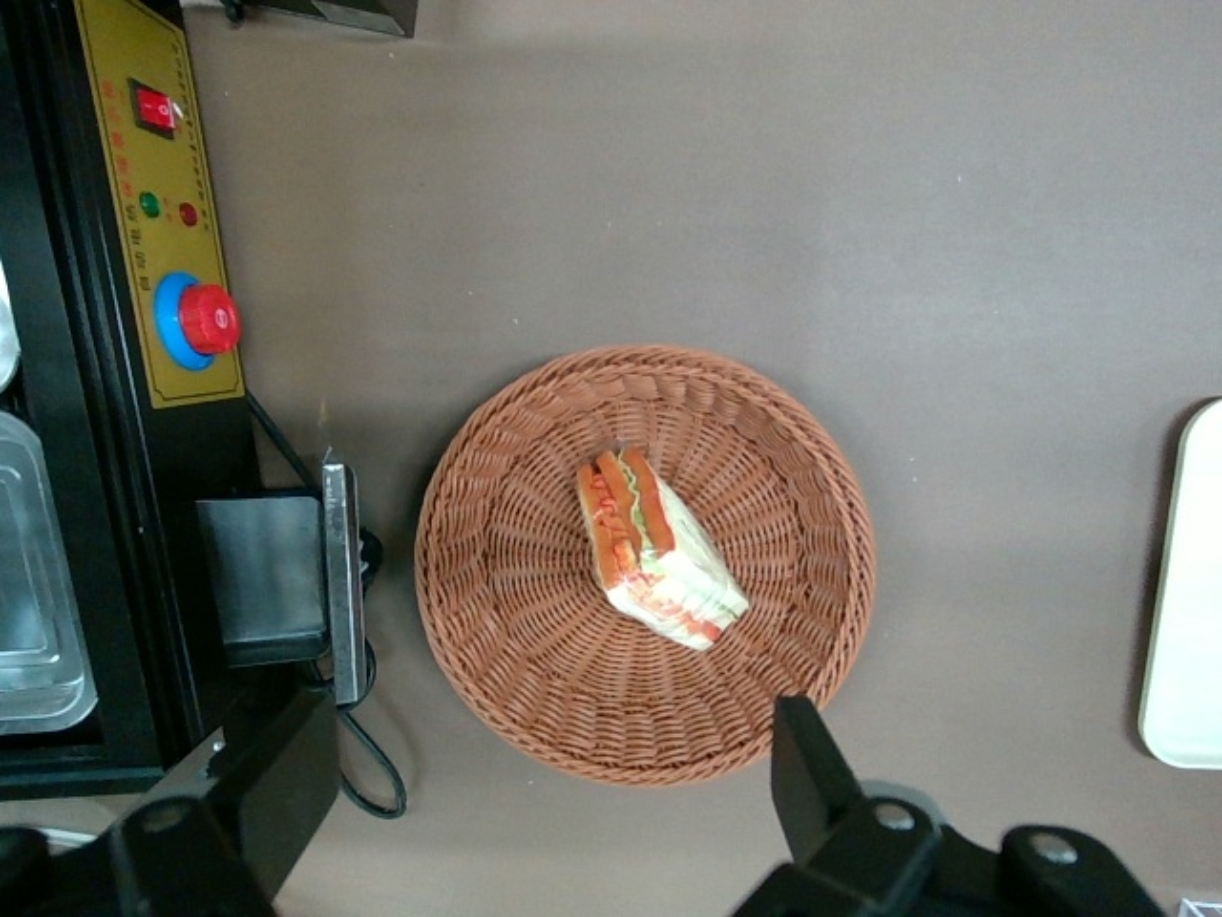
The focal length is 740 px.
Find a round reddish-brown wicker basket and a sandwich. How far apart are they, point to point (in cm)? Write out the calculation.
Round reddish-brown wicker basket: at (617, 705), depth ~ 52.7 cm
Sandwich: at (659, 568), depth ~ 39.4 cm
Gap across the image ~ 11.8 cm
Depth gap = 52.7 - 39.4 = 13.3 cm
Straight-line distance = sqrt(gap across the image**2 + depth gap**2) = sqrt(11.8**2 + 13.3**2) = 17.8 cm
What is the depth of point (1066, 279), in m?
0.480
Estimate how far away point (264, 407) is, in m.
0.519
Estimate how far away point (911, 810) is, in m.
0.104
